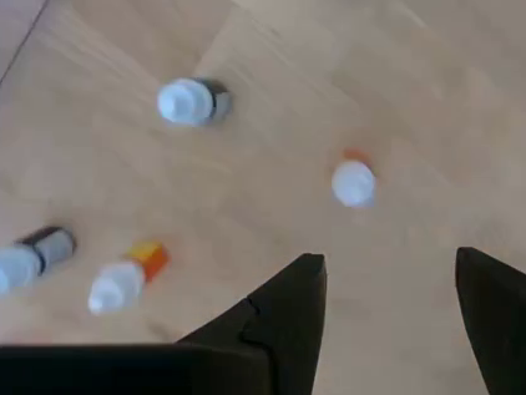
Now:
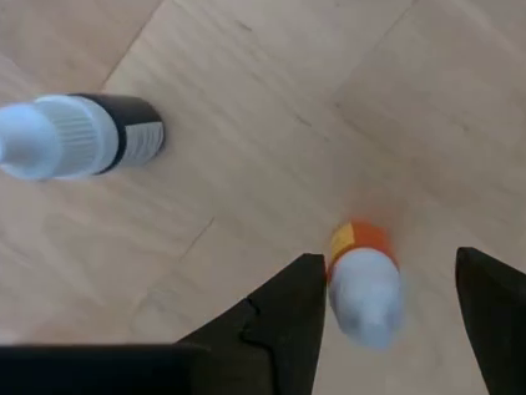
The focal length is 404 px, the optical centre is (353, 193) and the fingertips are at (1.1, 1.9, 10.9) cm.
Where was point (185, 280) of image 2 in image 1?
[242, 193]
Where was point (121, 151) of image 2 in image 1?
[214, 108]
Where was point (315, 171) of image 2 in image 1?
[321, 120]
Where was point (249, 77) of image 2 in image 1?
[279, 63]
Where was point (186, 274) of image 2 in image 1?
[243, 189]
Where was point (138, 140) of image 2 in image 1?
[220, 102]
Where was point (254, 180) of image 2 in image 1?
[284, 126]
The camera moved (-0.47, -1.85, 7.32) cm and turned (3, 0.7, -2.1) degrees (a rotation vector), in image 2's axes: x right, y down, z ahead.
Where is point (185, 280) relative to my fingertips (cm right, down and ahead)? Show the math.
In image 1: (242, 193)
Lens distortion: small
Corrected for the turn = (242, 193) rotated by (-3, -0.7, 2.1) degrees = (236, 210)
Parallax in y = 210 − 280 = -70 px
Pixels from centre = 210 − 193 = 17 px
Depth = (focal length × move down − pixels from centre × move ahead) / parallax = (404 × (-1.85) − 17 × 7.32) / (-70) = (-747.4 − 124.44) / (-70) = -871.84 / (-70) = 12.5 cm
Right of the camera = (x − centre x) × depth / focal length = (185 − 353) × 12.5 / 404 = -5.2 cm
Down from the camera = (y − centre y) × depth / focal length = (280 − 193) × 12.5 / 404 = 2.7 cm
Offset = (right, down, depth) − fingertips = (-5.2, 2.7, 12.5) − (1.1, 1.9, 10.9) = (-6.3, 0.8, 1.6) cm
If I closed now, would that point be between the fingertips? no
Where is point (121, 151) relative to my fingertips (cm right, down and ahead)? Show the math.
In image 1: (214, 108)
Lens distortion: small
Corrected for the turn = (214, 108) rotated by (-3, -0.7, 2.1) degrees = (213, 124)
Parallax in x = 213 − 121 = 92 px
Pixels from centre = 213 − 353 = -140 px
Depth = (focal length × move right − pixels from centre × move ahead) / parallax = (404 × (-0.47) − (-140) × 7.32) / 92 = (-189.88 − (-1024.8)) / 92 = 834.92 / 92 = 9.1 cm
Right of the camera = (x − centre x) × depth / focal length = (121 − 353) × 9.1 / 404 = -5.2 cm
Down from the camera = (y − centre y) × depth / focal length = (151 − 193) × 9.1 / 404 = -0.9 cm
Offset = (right, down, depth) − fingertips = (-5.2, -0.9, 9.1) − (1.1, 1.9, 10.9) = (-6.3, -2.8, -1.8) cm
If I closed now, would that point be between the fingertips? no
